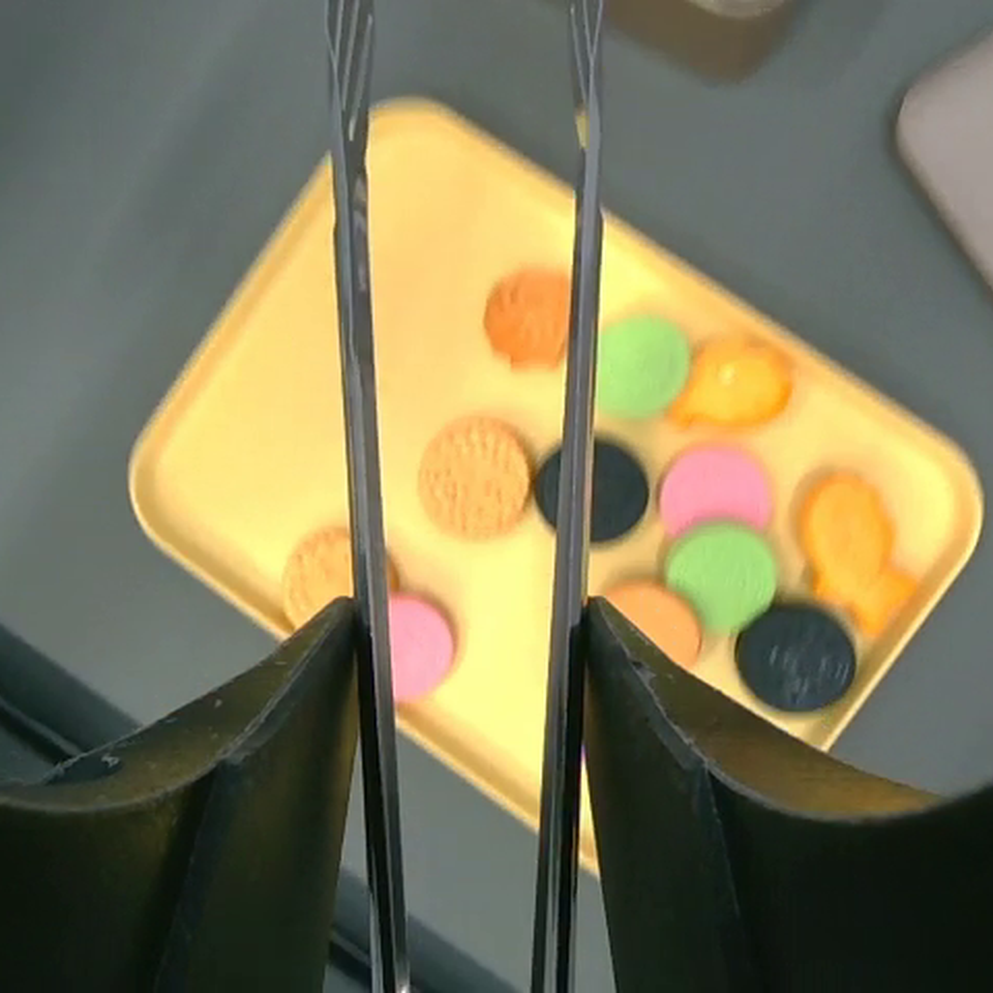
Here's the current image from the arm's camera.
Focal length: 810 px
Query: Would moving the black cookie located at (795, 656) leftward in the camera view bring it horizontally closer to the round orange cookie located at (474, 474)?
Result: yes
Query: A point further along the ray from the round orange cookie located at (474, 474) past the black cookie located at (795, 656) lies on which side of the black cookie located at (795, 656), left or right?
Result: right
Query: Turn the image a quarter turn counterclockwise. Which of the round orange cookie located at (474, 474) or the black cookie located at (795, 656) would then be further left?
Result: the round orange cookie
